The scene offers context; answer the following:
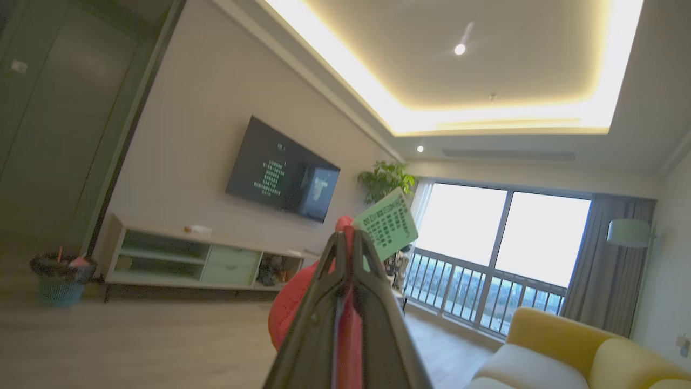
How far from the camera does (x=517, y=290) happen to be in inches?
131.88

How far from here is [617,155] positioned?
2.517 m

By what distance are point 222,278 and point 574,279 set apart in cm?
358.8

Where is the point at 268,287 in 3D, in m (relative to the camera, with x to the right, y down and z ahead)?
(-0.726, 0.668, 2.497)

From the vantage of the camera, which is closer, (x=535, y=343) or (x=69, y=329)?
(x=69, y=329)

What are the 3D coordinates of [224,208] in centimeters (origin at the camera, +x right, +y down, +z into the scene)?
(-109.9, -6.8, 241.5)

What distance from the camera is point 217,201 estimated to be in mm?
2353

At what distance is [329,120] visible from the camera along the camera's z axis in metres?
3.135

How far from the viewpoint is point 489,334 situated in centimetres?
339.3

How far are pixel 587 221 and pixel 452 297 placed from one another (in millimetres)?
1862

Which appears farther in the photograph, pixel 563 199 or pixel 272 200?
pixel 563 199

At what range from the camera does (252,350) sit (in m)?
1.611

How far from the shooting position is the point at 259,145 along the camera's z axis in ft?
8.077

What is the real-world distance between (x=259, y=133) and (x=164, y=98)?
2.504 ft

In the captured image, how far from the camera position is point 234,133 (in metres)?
2.372

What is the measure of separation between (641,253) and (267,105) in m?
4.007
